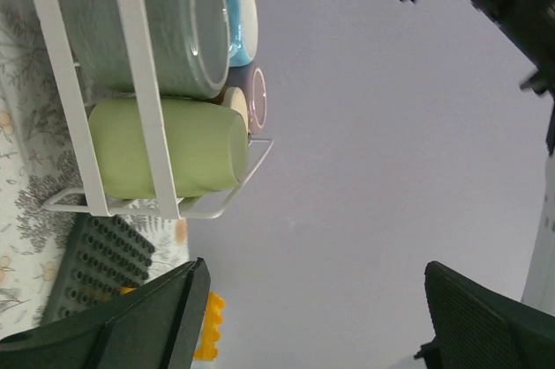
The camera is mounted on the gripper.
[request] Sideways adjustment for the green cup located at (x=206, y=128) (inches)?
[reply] left by 3.1 inches
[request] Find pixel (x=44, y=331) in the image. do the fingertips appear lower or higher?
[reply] higher
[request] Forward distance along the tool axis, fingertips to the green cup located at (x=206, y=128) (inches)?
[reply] 5.7 inches
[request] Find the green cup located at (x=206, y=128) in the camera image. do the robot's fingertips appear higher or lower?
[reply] lower
